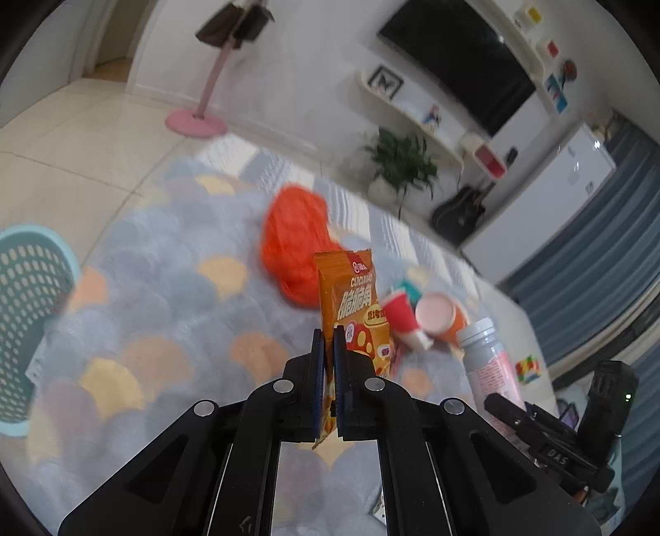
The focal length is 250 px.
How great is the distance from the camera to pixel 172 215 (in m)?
0.229

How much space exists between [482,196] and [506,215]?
10.10 inches

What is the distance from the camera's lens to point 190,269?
8.20 inches

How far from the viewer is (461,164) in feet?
4.943

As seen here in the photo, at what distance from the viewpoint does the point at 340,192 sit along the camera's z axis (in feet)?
1.595

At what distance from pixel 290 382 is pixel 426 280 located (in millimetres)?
417

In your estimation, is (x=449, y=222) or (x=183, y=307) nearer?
(x=183, y=307)

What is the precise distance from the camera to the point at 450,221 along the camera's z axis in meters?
1.898

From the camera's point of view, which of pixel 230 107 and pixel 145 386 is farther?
pixel 230 107

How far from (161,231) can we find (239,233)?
8.9 cm

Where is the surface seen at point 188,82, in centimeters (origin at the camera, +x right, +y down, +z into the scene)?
(-85.8, -115.5, 102.9)

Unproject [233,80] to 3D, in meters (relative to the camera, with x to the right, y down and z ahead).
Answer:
(-0.566, -1.128, 1.088)

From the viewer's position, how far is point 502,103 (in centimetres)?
116.0

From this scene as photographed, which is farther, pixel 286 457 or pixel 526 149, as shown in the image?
pixel 526 149

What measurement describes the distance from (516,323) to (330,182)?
76.4 cm

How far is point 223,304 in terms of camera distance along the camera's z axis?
0.210m

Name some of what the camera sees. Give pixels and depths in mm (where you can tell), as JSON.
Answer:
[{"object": "patterned rug", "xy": [144, 330], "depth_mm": 154}, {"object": "teal basket", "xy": [29, 305]}, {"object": "orange snack packet", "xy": [351, 305], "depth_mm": 134}]

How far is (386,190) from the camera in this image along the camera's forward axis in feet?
4.847
